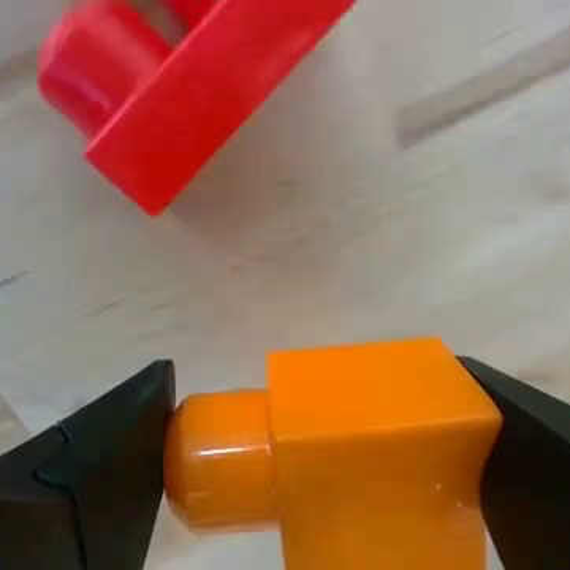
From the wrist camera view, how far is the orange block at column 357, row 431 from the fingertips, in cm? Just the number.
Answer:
3
